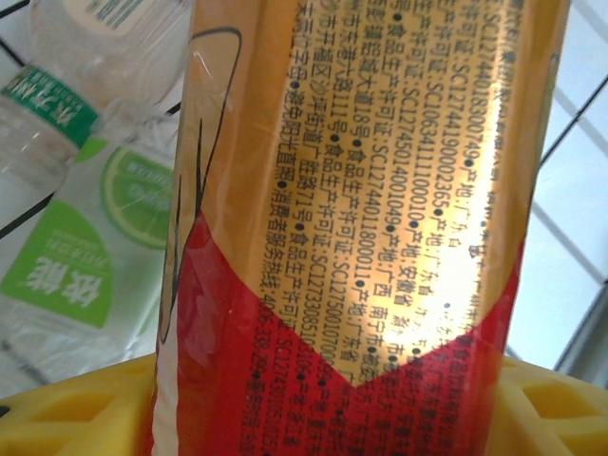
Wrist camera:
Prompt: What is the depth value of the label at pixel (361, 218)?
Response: 5.5cm

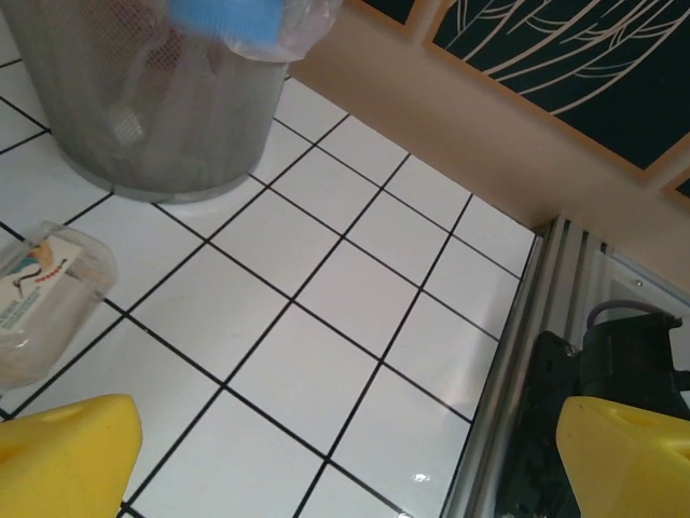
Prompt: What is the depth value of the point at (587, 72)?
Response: 48.3cm

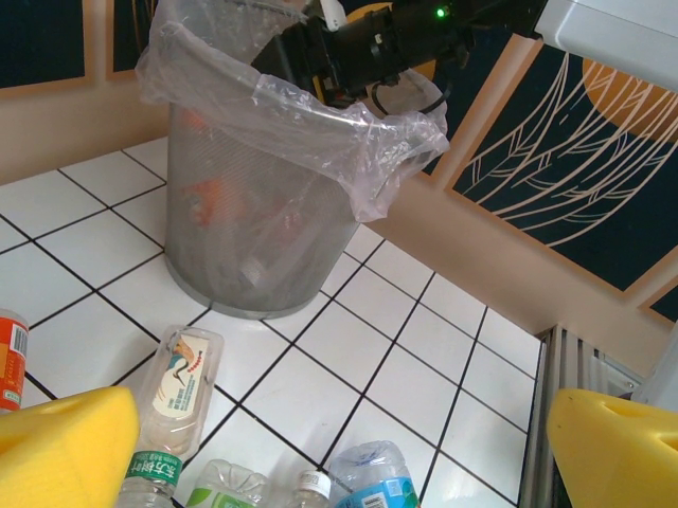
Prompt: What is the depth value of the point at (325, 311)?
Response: 54.9cm

